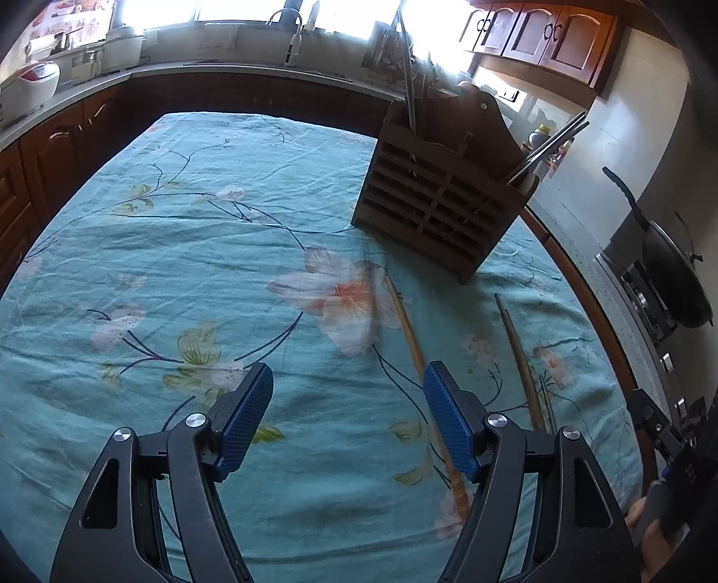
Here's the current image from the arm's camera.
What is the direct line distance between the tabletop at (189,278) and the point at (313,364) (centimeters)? 11 centimeters
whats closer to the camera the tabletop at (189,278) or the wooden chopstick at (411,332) the tabletop
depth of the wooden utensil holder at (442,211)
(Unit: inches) 10 inches
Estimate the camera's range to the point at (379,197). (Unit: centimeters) 26 centimeters
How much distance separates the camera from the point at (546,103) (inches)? 34 inches
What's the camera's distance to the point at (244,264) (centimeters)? 21 centimeters
